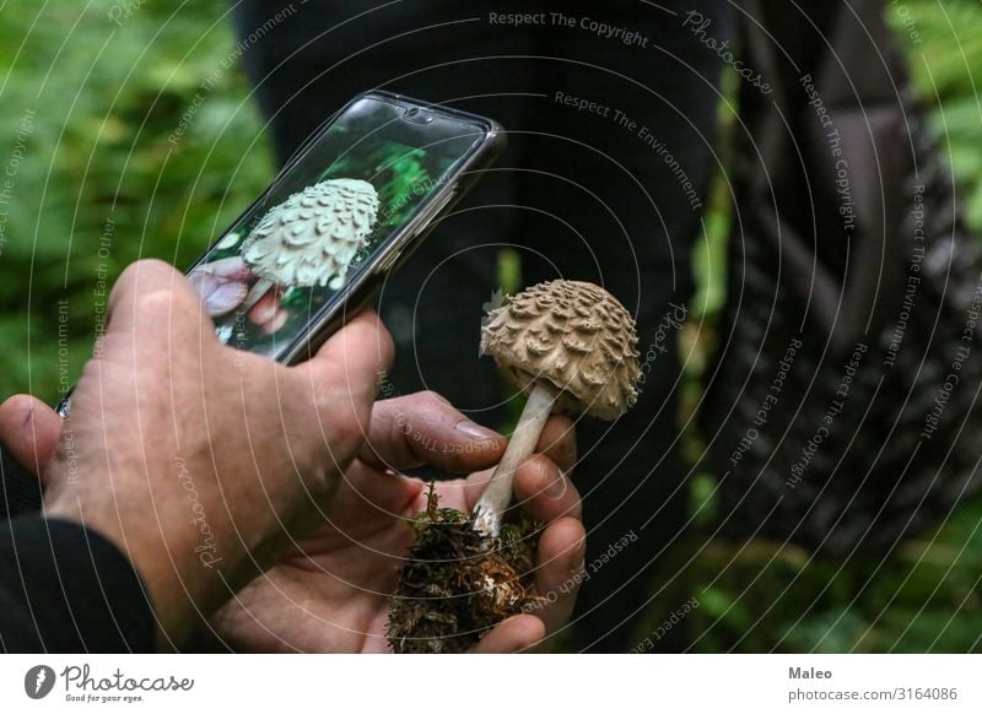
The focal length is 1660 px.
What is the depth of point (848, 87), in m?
0.57
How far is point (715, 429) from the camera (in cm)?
64.5
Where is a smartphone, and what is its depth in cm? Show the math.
Location: (336, 223)
Opposite edges: (64, 415), (465, 113)
Apparent span = √((465 − 64)² + (415 − 113)²) = 502 px
Actual span ≈ 15.5 cm
Depth = focal length × actual span ÷ apparent span = 1660 × 15.5 ÷ 502 = 51.3 cm
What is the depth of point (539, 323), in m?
0.50
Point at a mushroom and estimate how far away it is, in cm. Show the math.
Location: (556, 368)
Opposite edges: (483, 533), (595, 287)
Apparent span = √((595 − 483)² + (533 − 287)²) = 270 px
Actual span ≈ 8.2 cm
Depth = focal length × actual span ÷ apparent span = 1660 × 8.2 ÷ 270 = 50.4 cm
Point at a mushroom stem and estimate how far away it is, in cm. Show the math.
Location: (513, 460)
Opposite edges: (480, 531), (548, 387)
Apparent span = √((548 − 480)² + (531 − 387)²) = 159 px
Actual span ≈ 5.0 cm
Depth = focal length × actual span ÷ apparent span = 1660 × 5.0 ÷ 159 = 52.2 cm
